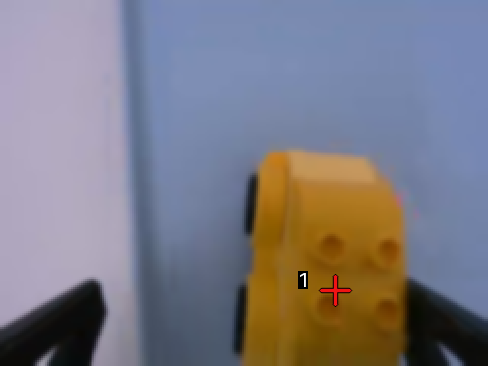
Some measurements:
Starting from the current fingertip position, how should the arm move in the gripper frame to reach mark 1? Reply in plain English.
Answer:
Approximately 23 mm right, 14 mm up and 12 mm back.
